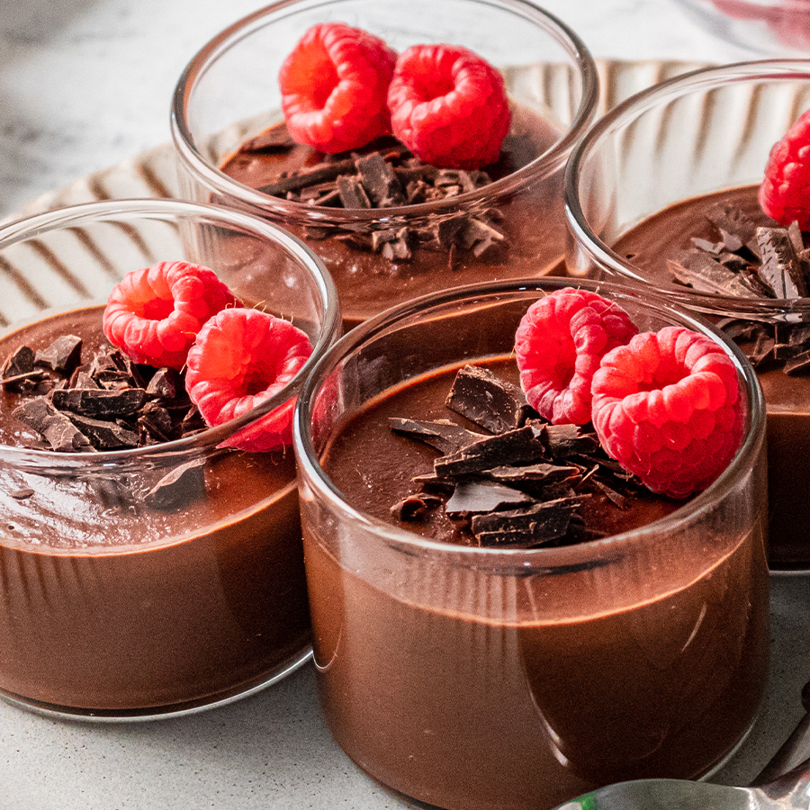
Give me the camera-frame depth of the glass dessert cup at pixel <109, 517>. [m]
0.382
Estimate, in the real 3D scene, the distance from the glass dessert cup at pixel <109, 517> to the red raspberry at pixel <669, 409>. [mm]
81
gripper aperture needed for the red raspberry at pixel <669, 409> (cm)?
2.2
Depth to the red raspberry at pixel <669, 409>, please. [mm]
361
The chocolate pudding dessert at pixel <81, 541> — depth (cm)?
38.1
